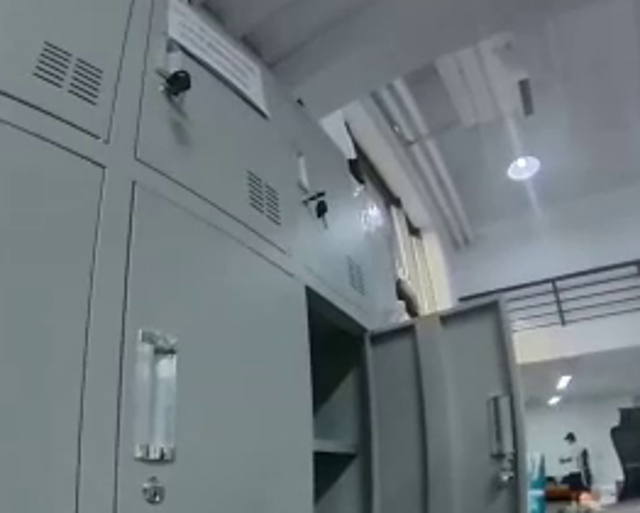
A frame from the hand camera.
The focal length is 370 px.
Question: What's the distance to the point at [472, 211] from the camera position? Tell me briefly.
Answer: The distance from the camera to the point at [472, 211] is 6383 mm.

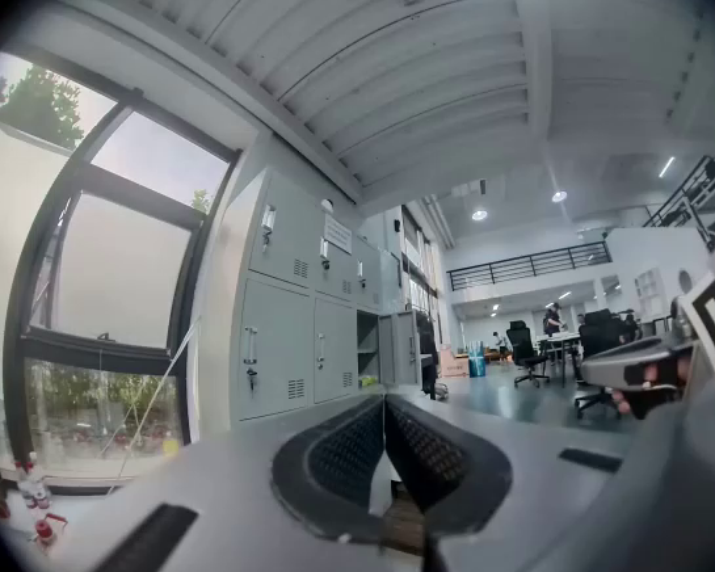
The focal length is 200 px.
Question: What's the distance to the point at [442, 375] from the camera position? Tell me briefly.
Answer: The distance from the camera to the point at [442, 375] is 4571 mm.

